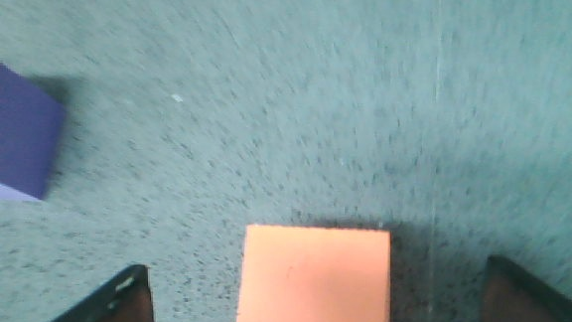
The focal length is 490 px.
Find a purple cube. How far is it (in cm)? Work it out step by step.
Location: (32, 117)
Opposite edges: (32, 83), (32, 200)
Size in the image = 200 - 83 = 117 px
Physical size ≈ 6.5 cm
Depth = focal length × physical size / size in the image = 490 × 6.5 / 117 = 27.2 cm
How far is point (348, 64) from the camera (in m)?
0.292
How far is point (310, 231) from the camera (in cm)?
19.9
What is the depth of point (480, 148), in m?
0.263
